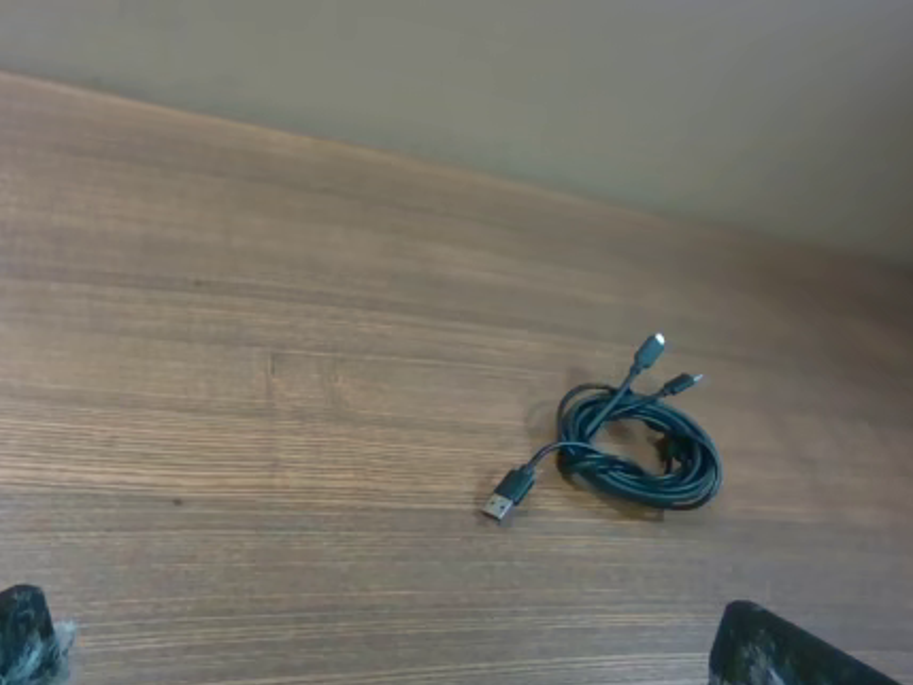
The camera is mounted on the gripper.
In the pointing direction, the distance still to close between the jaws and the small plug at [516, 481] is 23.0 centimetres.
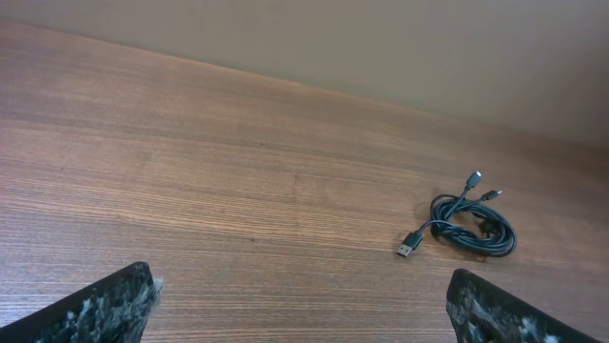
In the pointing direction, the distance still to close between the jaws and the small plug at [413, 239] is 19.2 centimetres.
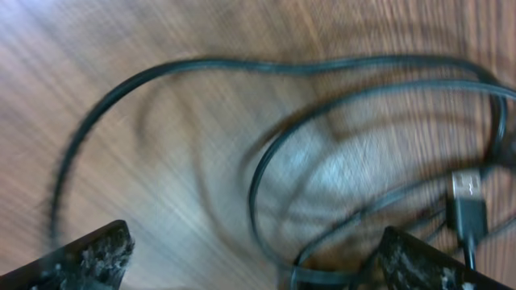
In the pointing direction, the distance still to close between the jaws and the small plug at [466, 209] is 2.1 centimetres.
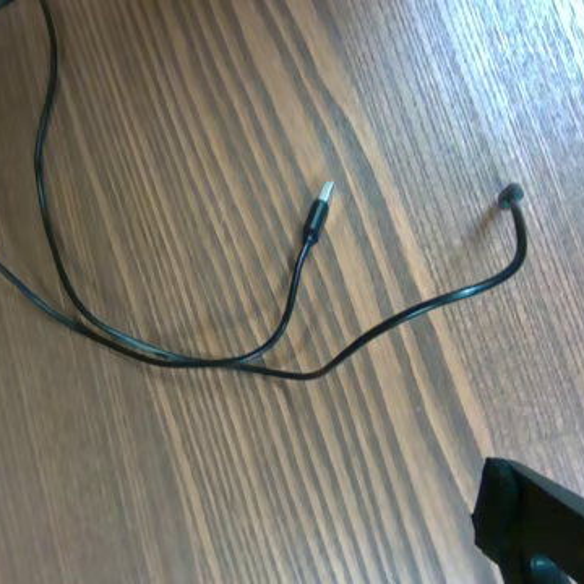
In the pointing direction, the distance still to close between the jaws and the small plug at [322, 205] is 18.2 centimetres.
